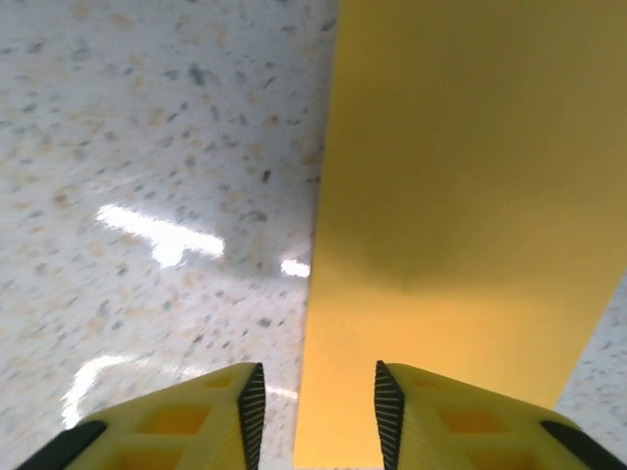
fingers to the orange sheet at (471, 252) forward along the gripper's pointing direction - 3.3 cm
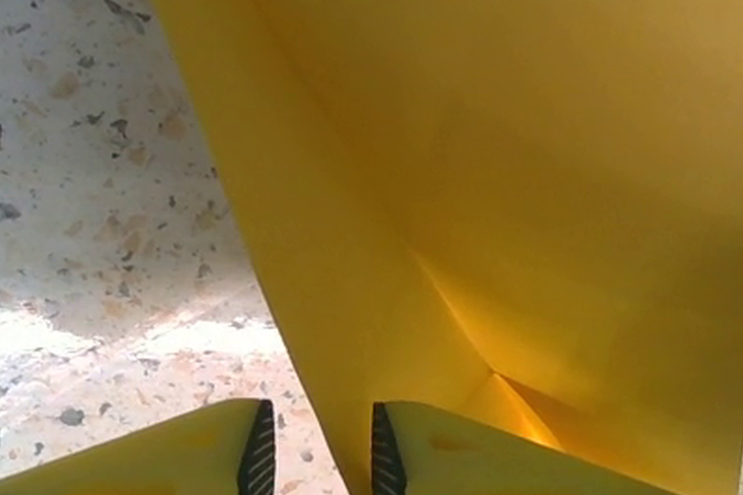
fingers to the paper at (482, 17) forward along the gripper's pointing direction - 2.0 cm
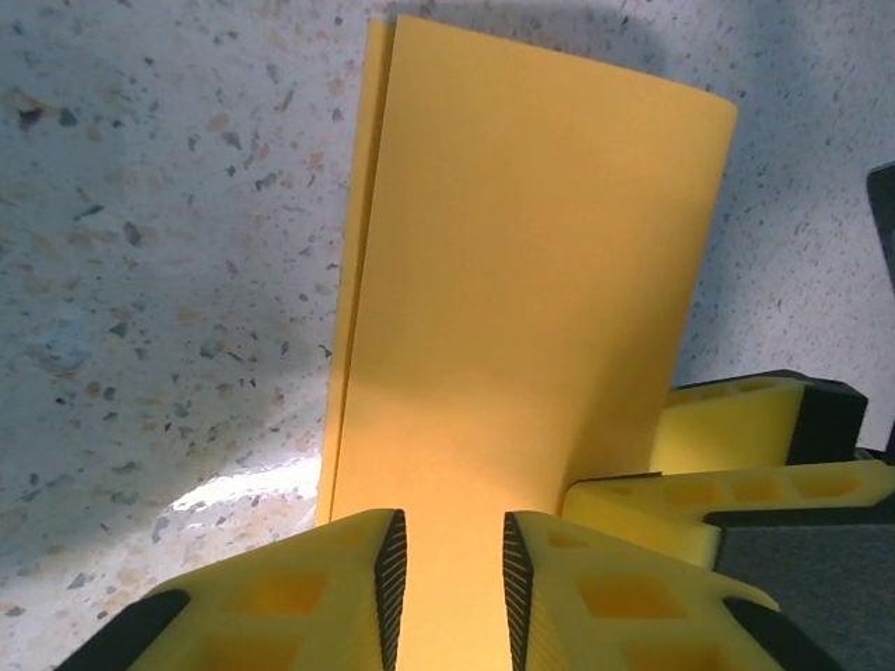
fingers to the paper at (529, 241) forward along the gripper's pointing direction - 3.9 cm
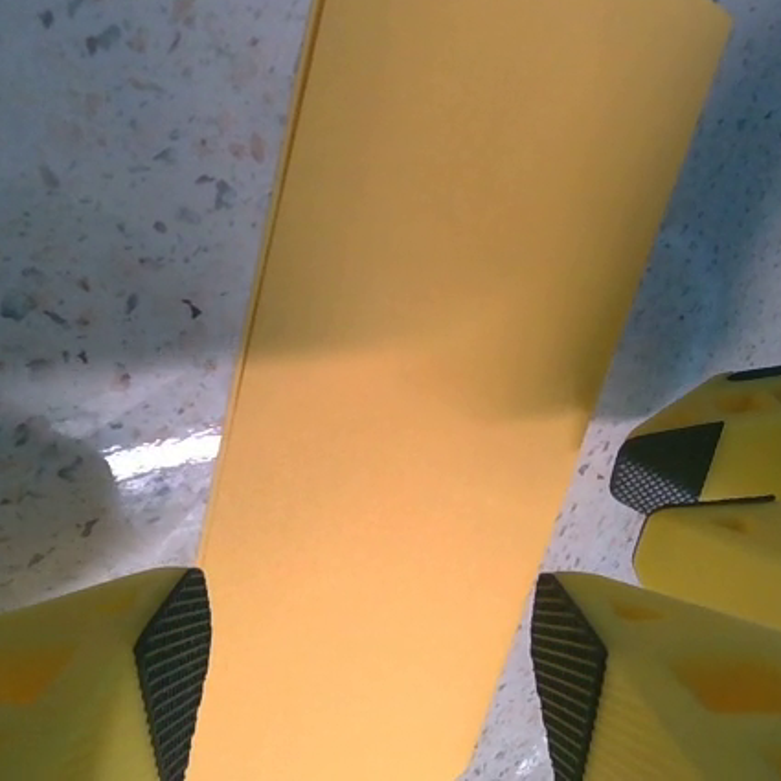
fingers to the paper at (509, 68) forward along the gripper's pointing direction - 5.6 cm
